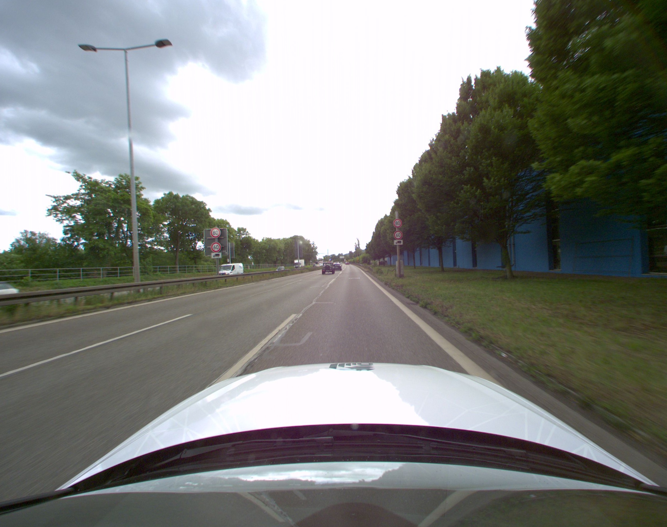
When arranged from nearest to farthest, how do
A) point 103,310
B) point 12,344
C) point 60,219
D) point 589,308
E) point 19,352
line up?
1. point 19,352
2. point 12,344
3. point 589,308
4. point 103,310
5. point 60,219

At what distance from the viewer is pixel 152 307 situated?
10.4 m

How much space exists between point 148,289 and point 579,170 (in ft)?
57.2

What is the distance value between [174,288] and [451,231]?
54.7 ft

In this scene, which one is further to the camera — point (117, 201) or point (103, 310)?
point (117, 201)

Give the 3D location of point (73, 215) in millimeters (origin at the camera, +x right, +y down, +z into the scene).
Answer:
(-29757, -5408, 32447)

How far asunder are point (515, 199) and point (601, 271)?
26.1 feet

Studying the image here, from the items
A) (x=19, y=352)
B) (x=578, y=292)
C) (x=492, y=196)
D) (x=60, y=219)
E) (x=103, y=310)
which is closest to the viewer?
(x=19, y=352)

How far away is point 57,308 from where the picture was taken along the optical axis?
8718 mm

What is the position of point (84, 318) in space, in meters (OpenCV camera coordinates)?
(-7.28, 1.60, 8.30)

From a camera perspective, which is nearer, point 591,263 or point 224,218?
point 591,263

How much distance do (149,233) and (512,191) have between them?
4320 cm

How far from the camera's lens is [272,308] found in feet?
30.7

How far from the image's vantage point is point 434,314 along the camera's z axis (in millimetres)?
7968

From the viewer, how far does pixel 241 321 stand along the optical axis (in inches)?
286

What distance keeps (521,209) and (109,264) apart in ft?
144

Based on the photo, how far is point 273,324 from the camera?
22.5 feet

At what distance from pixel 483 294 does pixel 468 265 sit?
27051mm

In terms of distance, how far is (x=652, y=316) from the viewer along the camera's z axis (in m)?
5.37

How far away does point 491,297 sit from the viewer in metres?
8.75

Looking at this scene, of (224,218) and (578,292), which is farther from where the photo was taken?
(224,218)

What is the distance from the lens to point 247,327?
262 inches

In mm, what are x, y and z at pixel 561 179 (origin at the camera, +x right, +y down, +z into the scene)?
(5434, -1958, 6036)
